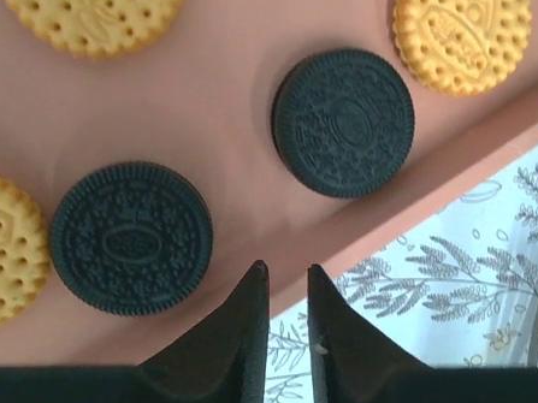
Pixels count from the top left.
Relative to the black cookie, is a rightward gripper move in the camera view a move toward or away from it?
Away from.
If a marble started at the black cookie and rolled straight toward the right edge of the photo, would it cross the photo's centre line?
Yes.
